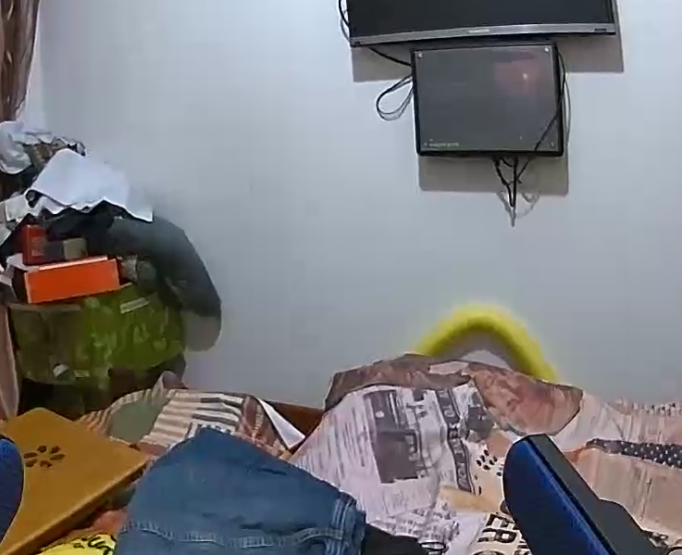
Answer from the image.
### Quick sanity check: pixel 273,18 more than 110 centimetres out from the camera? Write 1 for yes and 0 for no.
1

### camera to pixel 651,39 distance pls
The camera is 123.6 centimetres from pixel 651,39.

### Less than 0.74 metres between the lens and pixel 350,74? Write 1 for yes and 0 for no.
0

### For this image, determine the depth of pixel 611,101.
Approximately 131.8 centimetres.

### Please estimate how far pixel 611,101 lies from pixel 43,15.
Looks like 209.4 centimetres.

